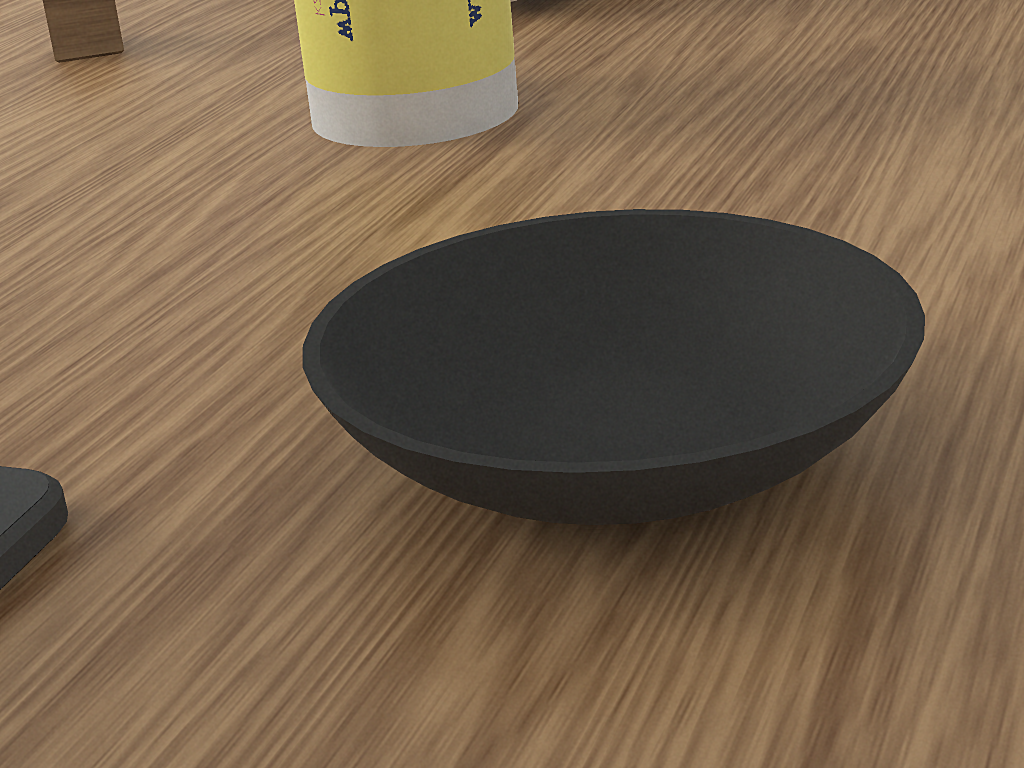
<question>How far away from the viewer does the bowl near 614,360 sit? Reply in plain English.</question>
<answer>The bowl near 614,360 sits 0.325 metres from the camera.</answer>
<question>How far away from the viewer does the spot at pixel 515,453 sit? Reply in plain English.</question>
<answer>The spot at pixel 515,453 sits 0.295 metres from the camera.</answer>
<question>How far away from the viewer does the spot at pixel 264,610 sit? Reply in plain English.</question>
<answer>The spot at pixel 264,610 sits 0.264 metres from the camera.</answer>
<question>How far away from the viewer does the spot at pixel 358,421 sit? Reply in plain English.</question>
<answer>The spot at pixel 358,421 sits 0.264 metres from the camera.</answer>
